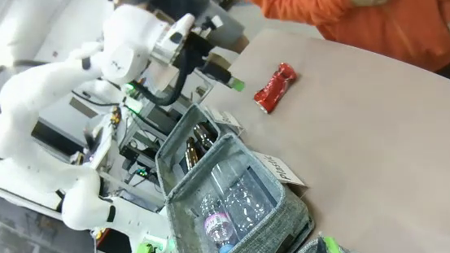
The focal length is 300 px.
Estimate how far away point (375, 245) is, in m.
0.37
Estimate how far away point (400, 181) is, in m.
0.39
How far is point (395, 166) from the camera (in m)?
0.40
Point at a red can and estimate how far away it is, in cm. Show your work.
Pixel: (276, 86)
Edges: (260, 106), (292, 67)
Apparent size = √((292 - 260)² + (106 - 67)²) = 50 px
True size ≈ 12.4 cm
Depth = focal length × true size / apparent size = 300 × 12.4 / 50 = 74.4 cm
